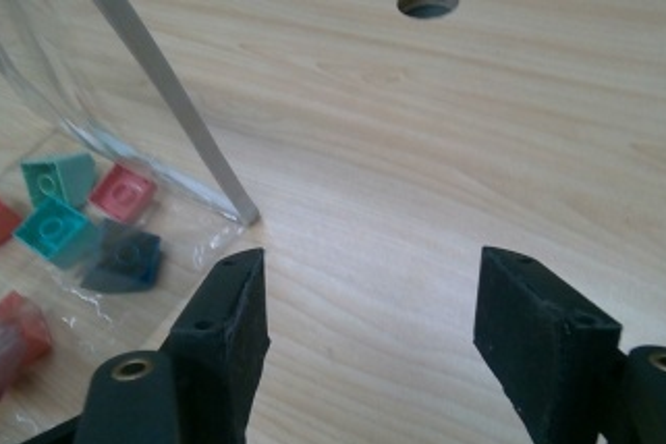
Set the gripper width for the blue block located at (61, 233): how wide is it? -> Approximately 37 millimeters
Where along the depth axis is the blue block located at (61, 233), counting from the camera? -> Approximately 251 millimeters
